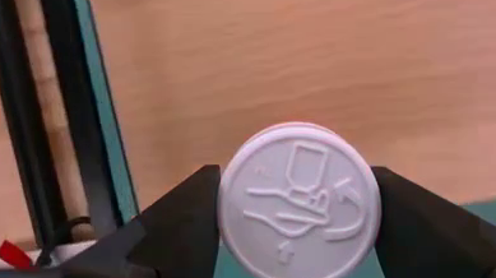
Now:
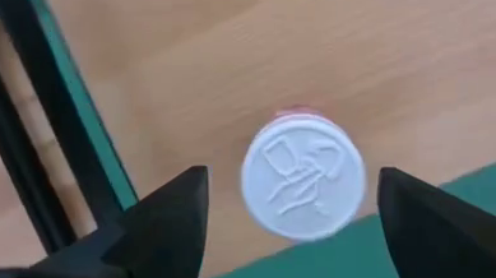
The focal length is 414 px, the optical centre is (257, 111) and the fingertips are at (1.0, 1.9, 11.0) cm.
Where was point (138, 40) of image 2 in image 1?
out of view
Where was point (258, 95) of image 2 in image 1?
[280, 62]
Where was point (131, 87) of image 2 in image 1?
[142, 26]
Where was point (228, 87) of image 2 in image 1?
[249, 47]
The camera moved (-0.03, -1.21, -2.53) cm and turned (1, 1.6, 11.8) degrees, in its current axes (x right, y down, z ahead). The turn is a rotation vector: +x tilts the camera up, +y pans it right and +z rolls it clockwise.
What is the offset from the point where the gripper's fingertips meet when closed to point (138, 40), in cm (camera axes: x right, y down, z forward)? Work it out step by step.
In image 1: out of view, so can't triangulate
Estimated depth ≈ 22.7 cm
Right of the camera = (x - centre x) · depth / focal length = (138 - 257) · 22.7 / 414 = -6.5 cm
Down from the camera = (y - centre y) · depth / focal length = (40 - 111) · 22.7 / 414 = -3.9 cm
Offset = (right, down, depth) - fingertips = (-6.5, -3.9, 22.7) - (1.0, 1.9, 11.0) = (-7.5, -5.8, 11.7) cm
Is that point where the fingertips would close? no
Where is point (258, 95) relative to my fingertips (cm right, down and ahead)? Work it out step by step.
In image 1: (280, 62)
Lens distortion: small
With the camera's turn undone = (280, 62) rotated by (-1, -1.6, -11.8) degrees = (259, 67)
Shift in y = 67 - 95 = -28 px
Pixels from centre = 67 - 111 = -44 px
Depth = (focal length · move down - pixels from centre · move ahead) / shift = (414 · (-1.21) - (-44) · (-2.53)) / (-28) = (-500.94 - 111.32) / (-28) = -612.26 / (-28) = 21.9 cm
Right of the camera = (x - centre x) · depth / focal length = (258 - 257) · 21.9 / 414 = 0.1 cm
Down from the camera = (y - centre y) · depth / focal length = (95 - 111) · 21.9 / 414 = -0.8 cm
Offset = (right, down, depth) - fingertips = (0.1, -0.8, 21.9) - (1.0, 1.9, 11.0) = (-0.9, -2.7, 10.9) cm
Is that point where the fingertips would close? no
